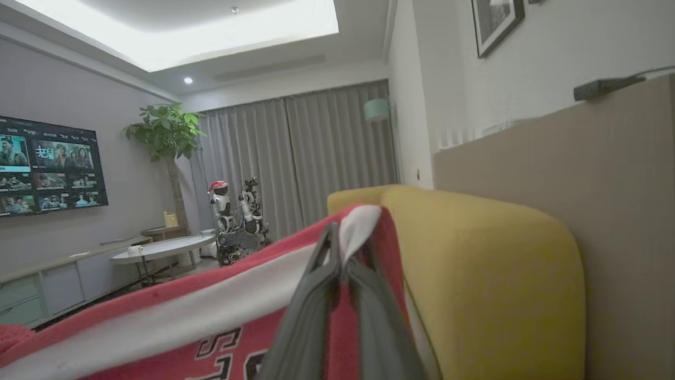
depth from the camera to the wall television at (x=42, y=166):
2.08m.
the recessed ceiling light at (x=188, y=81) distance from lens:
3.67m.
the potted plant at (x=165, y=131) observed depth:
3.18m.
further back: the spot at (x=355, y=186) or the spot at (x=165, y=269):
The spot at (x=355, y=186).
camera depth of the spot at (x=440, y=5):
1.86m.
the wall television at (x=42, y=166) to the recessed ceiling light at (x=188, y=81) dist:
2.04m.
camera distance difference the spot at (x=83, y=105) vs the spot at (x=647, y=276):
2.16m.
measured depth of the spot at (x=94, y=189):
2.49m.
